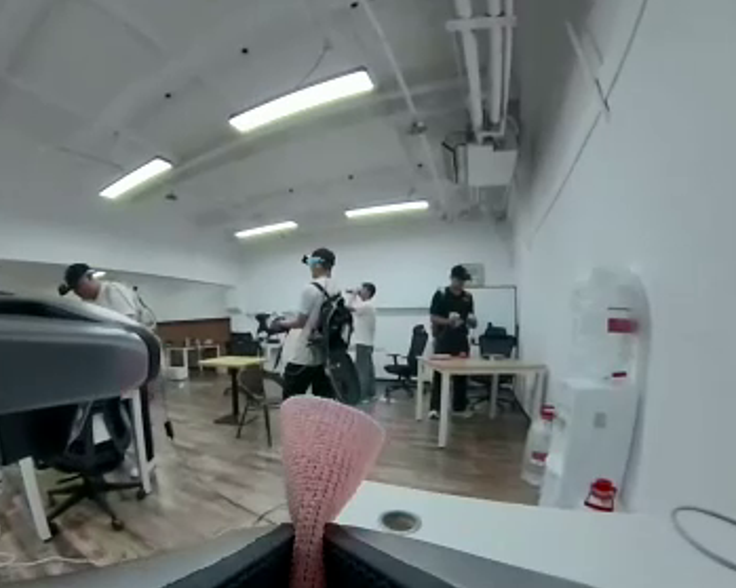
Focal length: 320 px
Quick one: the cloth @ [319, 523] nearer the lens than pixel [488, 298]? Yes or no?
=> Yes
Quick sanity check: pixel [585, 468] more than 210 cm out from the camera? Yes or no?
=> No
